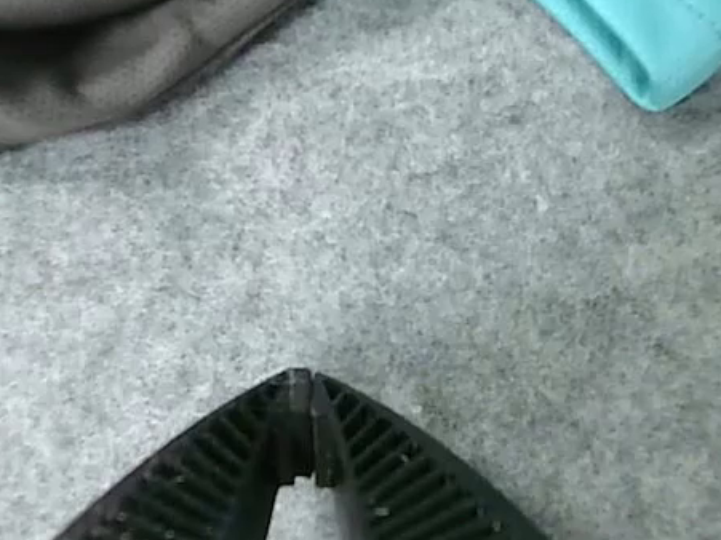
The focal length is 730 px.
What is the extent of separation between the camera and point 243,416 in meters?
0.114

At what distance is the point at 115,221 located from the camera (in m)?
0.142

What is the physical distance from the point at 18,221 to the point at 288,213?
55 millimetres

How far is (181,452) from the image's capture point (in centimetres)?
10.3

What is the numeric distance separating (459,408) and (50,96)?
95 millimetres

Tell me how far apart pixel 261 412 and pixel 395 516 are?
0.107ft

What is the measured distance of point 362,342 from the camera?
135 millimetres

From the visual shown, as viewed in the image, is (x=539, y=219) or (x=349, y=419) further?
(x=539, y=219)

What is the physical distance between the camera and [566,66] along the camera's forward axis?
138mm

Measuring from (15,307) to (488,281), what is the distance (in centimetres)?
9.2

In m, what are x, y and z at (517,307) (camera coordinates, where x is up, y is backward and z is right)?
(-0.007, -0.133, 0.028)

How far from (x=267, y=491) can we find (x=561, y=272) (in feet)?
0.214

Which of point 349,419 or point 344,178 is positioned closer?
point 349,419

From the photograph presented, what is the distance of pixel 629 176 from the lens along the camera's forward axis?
0.442 feet

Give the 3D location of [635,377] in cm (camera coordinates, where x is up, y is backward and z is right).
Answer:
(-1.9, -13.1, 4.8)

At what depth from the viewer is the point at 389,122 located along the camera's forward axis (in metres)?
0.139

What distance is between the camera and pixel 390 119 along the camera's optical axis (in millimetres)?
139

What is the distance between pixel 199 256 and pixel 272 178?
0.021 m

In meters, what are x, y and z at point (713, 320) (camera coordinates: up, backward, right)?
(-0.009, -0.131, 0.062)

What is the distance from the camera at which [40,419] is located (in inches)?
5.47

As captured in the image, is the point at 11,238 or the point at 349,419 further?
the point at 11,238
